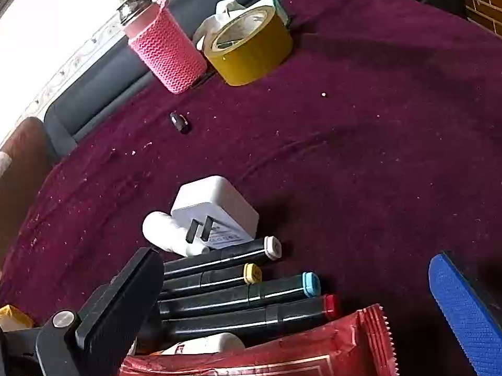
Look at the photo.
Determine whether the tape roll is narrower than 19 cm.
yes

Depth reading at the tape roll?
35.2 cm

